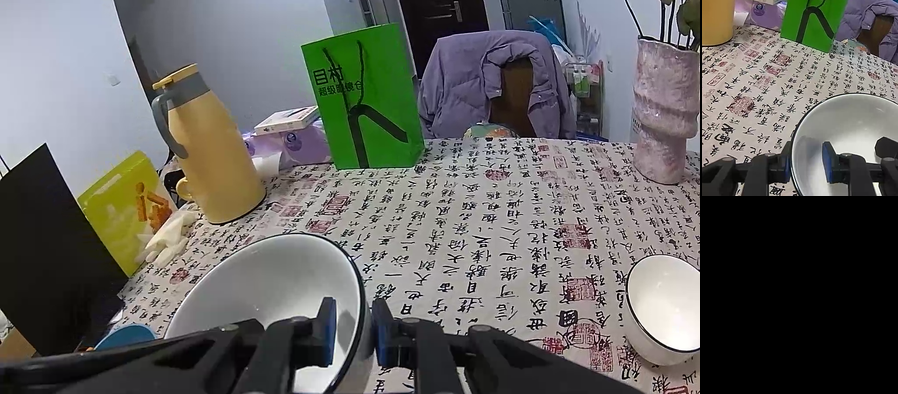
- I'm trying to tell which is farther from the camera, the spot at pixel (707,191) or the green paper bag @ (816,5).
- The green paper bag @ (816,5)
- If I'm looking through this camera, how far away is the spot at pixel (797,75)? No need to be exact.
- ~19 in
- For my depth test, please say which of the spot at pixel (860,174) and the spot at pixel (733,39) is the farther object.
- The spot at pixel (733,39)
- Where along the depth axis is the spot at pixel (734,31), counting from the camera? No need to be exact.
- ~24 in
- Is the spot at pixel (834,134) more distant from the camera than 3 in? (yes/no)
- Yes
